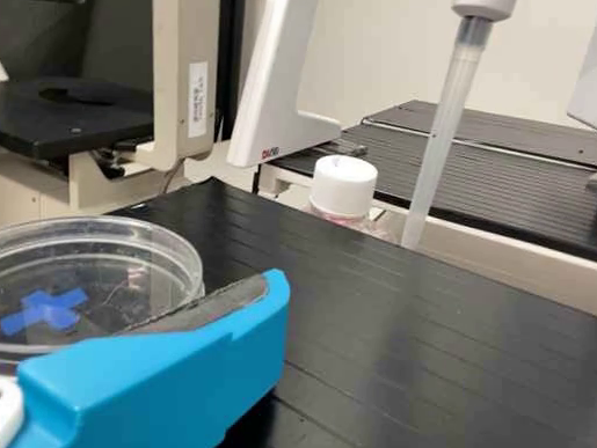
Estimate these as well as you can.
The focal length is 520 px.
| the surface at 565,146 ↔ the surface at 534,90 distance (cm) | 44 |
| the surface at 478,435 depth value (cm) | 18 |
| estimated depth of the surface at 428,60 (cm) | 105 |
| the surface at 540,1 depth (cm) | 97 |
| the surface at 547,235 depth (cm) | 37 |
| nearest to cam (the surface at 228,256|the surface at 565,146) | surface at 228,256 |
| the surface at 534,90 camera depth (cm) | 102 |
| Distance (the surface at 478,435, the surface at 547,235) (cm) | 22 |
